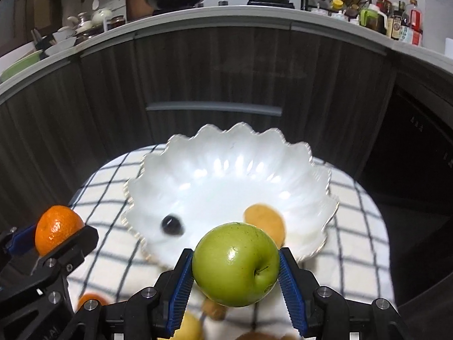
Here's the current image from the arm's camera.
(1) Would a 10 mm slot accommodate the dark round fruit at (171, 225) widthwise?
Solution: No.
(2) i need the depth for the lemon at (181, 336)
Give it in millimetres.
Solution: 150
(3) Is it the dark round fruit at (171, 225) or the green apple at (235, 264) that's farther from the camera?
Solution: dark round fruit
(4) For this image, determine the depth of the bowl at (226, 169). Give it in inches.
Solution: 14.4
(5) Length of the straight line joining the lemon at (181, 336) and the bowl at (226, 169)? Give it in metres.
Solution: 0.279
